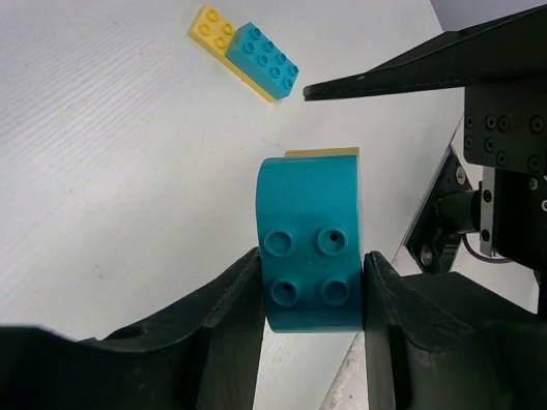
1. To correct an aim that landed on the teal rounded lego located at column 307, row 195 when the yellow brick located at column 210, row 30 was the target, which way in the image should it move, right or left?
left
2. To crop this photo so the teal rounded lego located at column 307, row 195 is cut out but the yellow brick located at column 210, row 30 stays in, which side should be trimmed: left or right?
right
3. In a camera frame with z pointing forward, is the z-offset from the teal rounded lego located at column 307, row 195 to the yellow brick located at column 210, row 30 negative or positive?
positive
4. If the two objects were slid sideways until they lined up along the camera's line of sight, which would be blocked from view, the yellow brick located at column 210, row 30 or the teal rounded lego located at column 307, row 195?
the yellow brick
